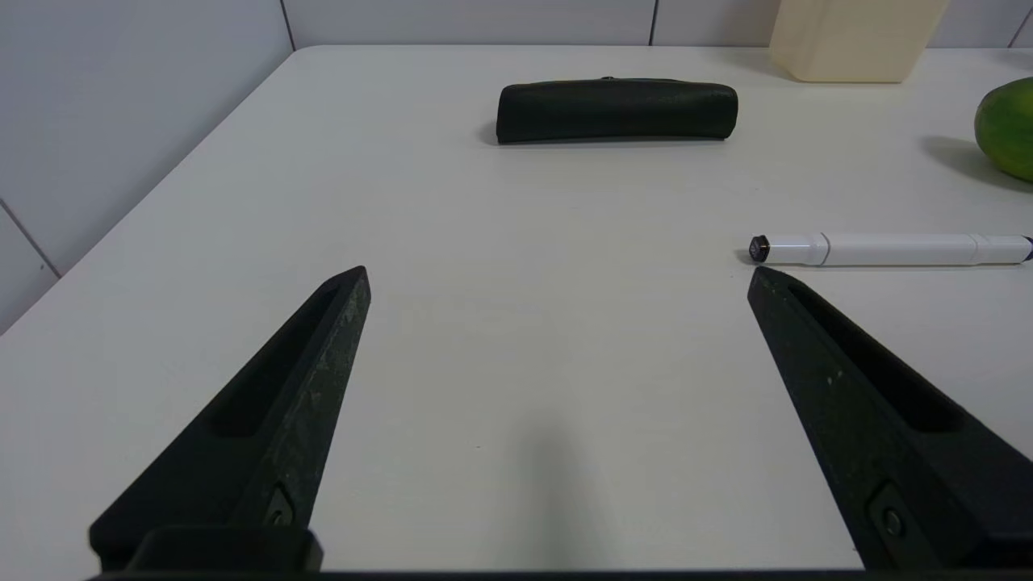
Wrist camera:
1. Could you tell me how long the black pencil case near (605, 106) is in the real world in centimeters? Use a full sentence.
Tip to tip, the black pencil case near (605, 106) measures about 17.4 cm.
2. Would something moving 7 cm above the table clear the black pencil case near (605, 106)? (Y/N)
Y
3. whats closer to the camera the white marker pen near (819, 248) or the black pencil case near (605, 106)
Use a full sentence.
Comparing how far the white marker pen near (819, 248) and the black pencil case near (605, 106) are from the camera, the nearer is the white marker pen.
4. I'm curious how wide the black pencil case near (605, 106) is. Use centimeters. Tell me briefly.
The black pencil case near (605, 106) measures 4.2 cm across.
